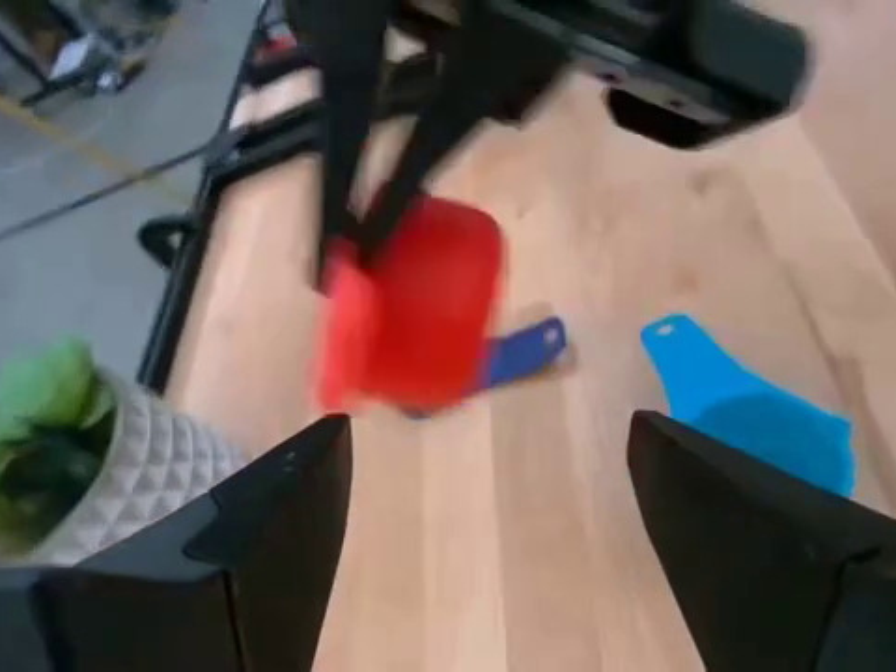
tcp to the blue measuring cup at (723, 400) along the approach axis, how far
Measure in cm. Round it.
17 centimeters.

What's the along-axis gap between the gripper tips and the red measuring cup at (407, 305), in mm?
73 millimeters.

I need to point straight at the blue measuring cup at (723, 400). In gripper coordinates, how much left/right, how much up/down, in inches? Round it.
5 inches to the right and 3 inches down.

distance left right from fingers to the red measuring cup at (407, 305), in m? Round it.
0.02 meters to the left.

